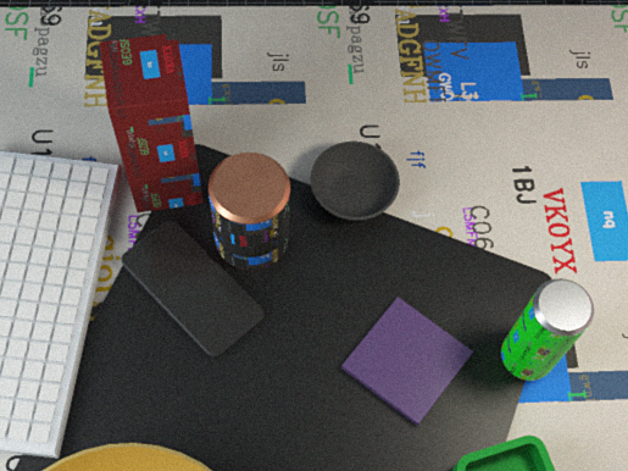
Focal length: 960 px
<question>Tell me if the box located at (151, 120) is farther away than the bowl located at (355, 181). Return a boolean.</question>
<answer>false</answer>
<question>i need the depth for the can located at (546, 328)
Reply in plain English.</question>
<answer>The z-distance from the camera to the can located at (546, 328) is 0.800 metres.</answer>
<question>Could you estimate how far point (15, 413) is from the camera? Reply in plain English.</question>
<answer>Looking through the camera, point (15, 413) is about 0.867 metres away.</answer>
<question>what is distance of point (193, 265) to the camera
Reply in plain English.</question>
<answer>Relative to the camera, point (193, 265) sits at a depth of 0.946 metres.</answer>
